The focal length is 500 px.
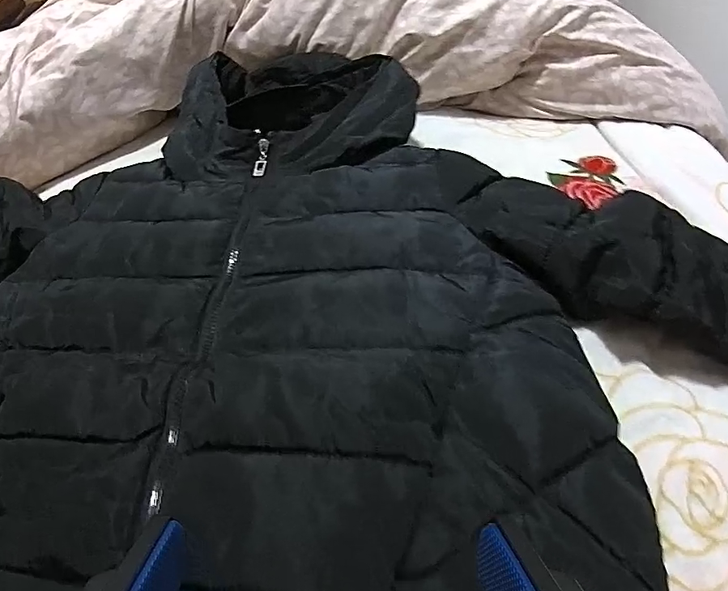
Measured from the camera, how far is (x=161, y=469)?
0.761 feet

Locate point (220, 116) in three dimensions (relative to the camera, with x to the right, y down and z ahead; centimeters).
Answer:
(-15.1, -20.2, 50.8)

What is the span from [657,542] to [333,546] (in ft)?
0.528

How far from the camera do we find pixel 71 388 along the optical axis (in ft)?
0.896

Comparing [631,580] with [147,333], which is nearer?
[631,580]

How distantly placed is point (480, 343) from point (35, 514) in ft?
0.920

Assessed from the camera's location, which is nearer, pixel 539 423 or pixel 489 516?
pixel 489 516

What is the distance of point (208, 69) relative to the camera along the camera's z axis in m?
0.552

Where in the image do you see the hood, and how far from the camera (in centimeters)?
[299, 95], 50.1 centimeters

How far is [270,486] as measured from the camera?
0.226 meters

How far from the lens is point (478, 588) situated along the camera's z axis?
18.7 cm

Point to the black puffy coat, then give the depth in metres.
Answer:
(244,372), 0.280 metres

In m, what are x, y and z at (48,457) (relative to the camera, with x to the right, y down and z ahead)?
(-0.184, 0.087, 0.237)

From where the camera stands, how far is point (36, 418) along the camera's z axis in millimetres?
257

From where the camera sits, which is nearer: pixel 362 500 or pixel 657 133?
pixel 362 500

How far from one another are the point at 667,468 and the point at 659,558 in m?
0.088

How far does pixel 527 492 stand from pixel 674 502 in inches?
4.56

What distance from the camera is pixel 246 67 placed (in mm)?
660

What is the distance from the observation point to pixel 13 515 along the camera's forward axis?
0.700ft
